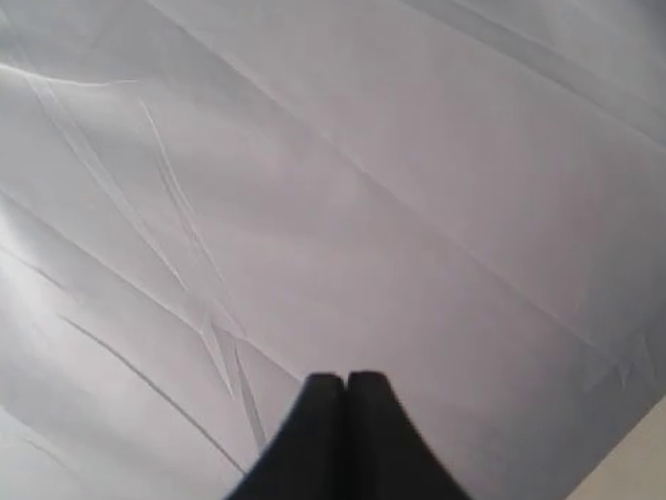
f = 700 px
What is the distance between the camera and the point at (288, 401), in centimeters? 78.7
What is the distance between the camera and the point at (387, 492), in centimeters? 8.1
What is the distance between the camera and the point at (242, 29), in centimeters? 69.5
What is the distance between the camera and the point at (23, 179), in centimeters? 75.7
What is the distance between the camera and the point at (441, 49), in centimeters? 67.8
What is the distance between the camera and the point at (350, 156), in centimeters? 71.4
